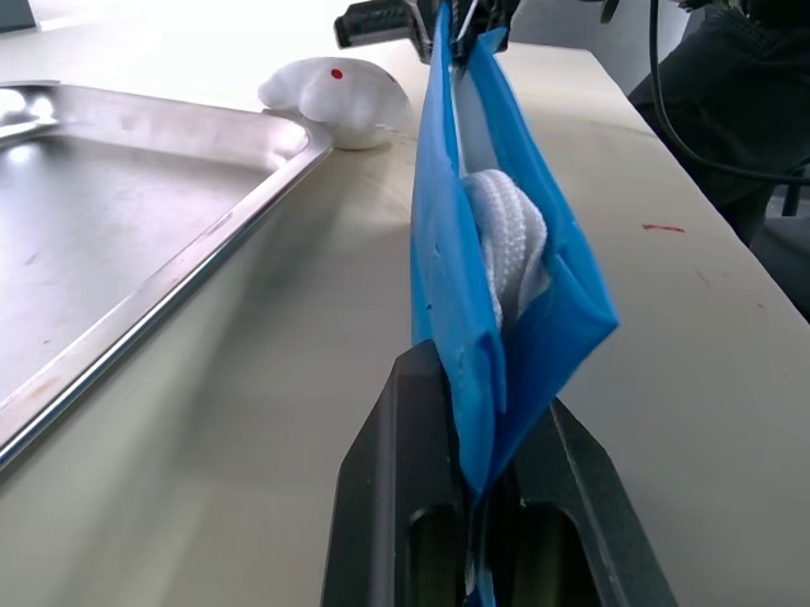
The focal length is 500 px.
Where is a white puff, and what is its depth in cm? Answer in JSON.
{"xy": [349, 95], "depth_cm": 26.0}
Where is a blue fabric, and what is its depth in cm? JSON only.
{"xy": [504, 382], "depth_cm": 6.3}
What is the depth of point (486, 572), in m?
0.07
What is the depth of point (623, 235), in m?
0.23
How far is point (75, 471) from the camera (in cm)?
11.7
